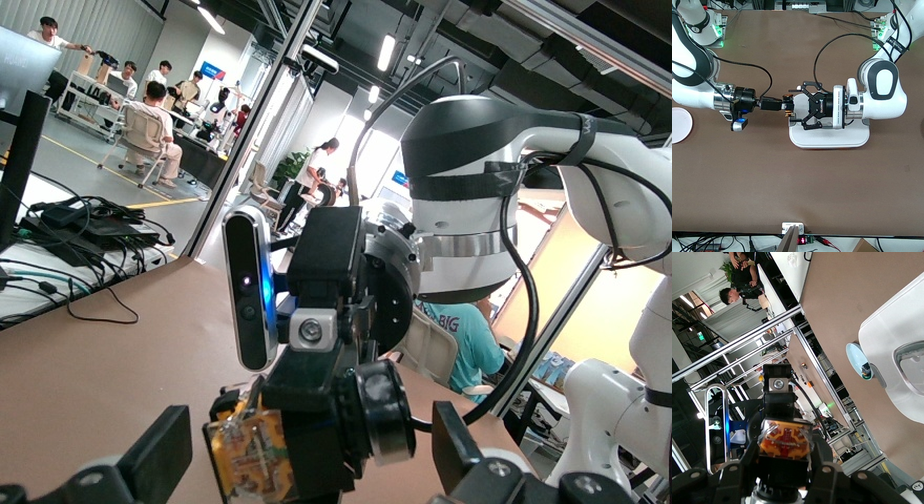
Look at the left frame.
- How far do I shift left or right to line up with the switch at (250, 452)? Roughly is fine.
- 3 centimeters to the left
